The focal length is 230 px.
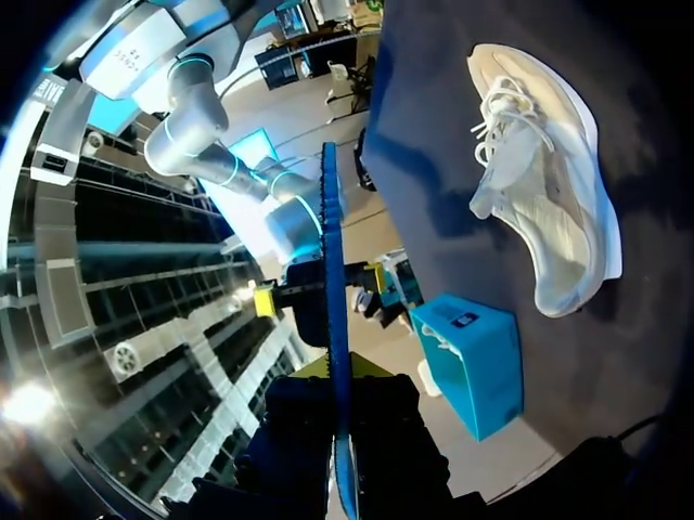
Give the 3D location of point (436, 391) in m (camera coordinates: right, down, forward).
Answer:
(0.977, 1.342, 2.043)

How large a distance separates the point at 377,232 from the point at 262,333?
5.719 meters

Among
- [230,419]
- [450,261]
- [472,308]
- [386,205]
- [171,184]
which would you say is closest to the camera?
[472,308]

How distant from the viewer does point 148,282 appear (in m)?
3.556

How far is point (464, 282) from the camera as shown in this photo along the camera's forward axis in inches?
21.38

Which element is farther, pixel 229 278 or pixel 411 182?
pixel 229 278

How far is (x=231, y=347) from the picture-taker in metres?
5.191

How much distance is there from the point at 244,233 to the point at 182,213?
16.445 feet

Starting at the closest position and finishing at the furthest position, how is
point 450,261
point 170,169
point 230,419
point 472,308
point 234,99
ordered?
point 170,169
point 472,308
point 450,261
point 234,99
point 230,419

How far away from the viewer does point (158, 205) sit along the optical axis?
4.368 meters

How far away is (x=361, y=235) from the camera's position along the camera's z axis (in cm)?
239.9

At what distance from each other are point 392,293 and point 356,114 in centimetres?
177.5

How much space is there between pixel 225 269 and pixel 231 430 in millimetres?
4429

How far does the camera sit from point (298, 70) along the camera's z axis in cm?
179.7

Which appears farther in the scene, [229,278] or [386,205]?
[229,278]

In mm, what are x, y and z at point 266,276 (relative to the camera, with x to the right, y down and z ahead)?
(-829, 116, 2327)

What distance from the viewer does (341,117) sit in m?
1.911

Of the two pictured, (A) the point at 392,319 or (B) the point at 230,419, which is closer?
(A) the point at 392,319

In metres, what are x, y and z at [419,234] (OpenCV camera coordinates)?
(0.251, -0.106, 0.743)

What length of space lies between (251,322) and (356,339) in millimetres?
4814

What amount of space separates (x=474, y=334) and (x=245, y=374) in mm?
6253

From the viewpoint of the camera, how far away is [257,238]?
1.984 meters

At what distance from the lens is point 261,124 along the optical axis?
1963 mm
